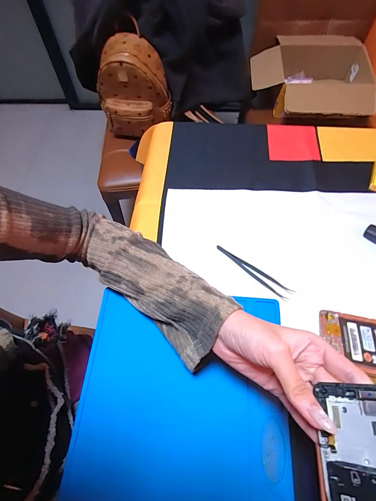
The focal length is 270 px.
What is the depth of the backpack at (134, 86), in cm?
79.4
